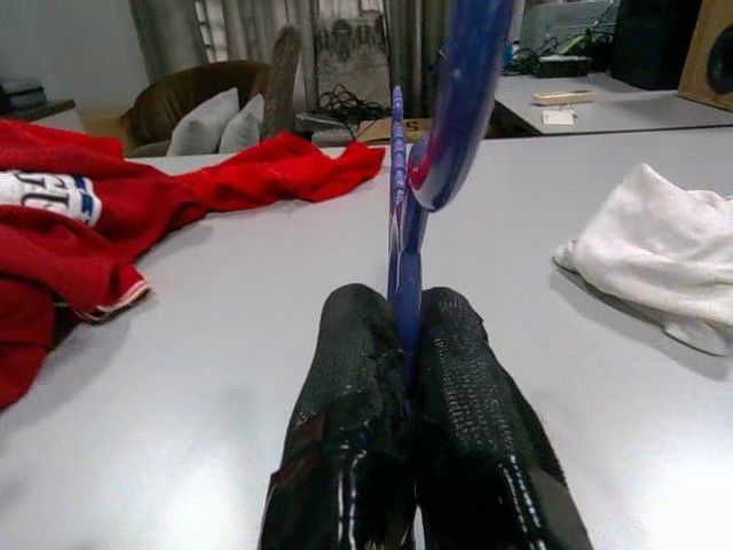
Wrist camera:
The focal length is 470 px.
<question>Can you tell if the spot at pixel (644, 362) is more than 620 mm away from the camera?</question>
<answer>no</answer>
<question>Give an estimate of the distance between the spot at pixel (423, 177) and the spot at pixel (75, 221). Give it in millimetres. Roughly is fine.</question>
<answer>403 mm</answer>
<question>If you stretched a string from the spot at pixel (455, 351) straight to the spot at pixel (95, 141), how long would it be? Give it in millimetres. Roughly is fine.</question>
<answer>506 mm</answer>
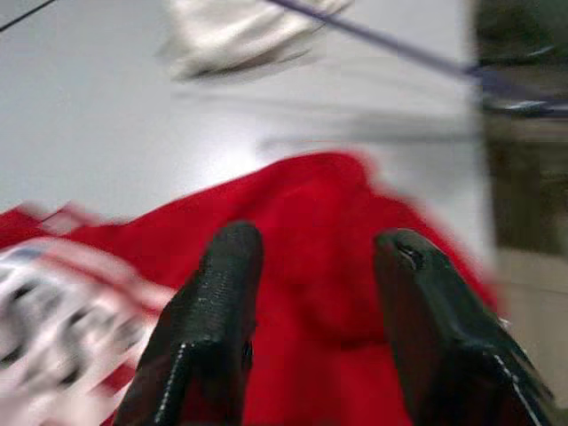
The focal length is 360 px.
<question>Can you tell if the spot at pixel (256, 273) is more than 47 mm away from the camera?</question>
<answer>yes</answer>
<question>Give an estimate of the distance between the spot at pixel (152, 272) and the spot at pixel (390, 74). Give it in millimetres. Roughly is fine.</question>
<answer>270 mm</answer>
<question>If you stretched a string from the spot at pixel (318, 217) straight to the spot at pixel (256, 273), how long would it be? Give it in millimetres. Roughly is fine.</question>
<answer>113 mm</answer>
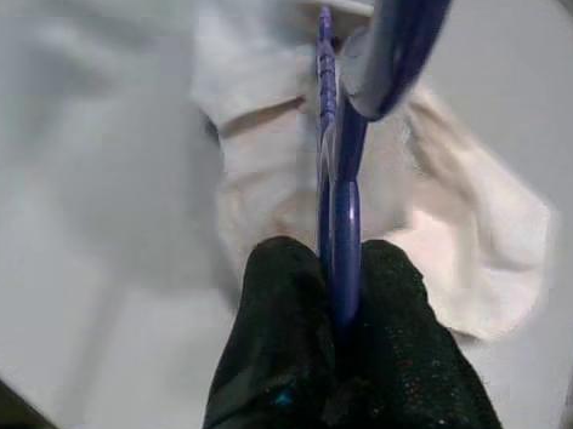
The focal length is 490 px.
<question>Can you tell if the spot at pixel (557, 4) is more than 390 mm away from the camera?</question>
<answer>yes</answer>
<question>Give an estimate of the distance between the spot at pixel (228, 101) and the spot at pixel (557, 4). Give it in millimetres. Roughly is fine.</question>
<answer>505 mm</answer>
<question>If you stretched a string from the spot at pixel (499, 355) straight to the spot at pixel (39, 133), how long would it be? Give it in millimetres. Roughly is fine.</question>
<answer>311 mm</answer>
